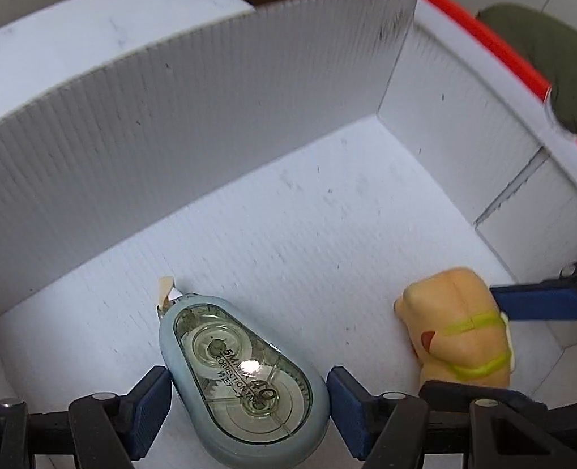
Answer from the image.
Input: From the camera, how far is the surface at <572, 105> in m? Just the number.
Output: 0.368
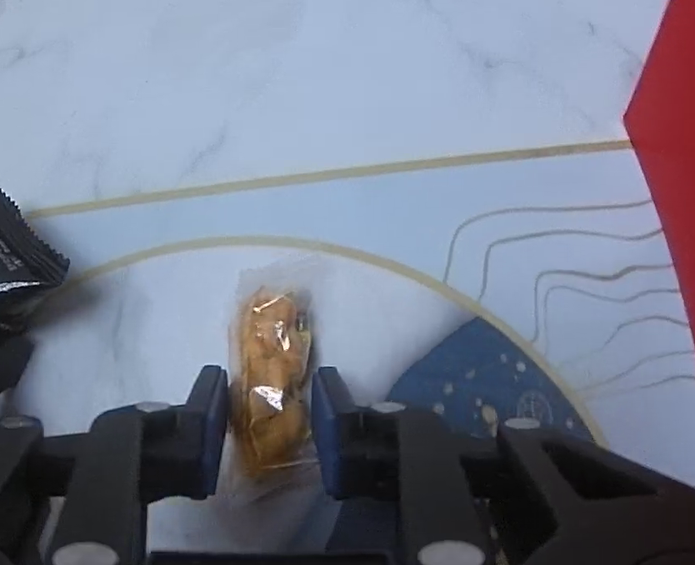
Input: From the camera, how far is the surface at <527, 416> in m? Just the number.
Output: 0.165
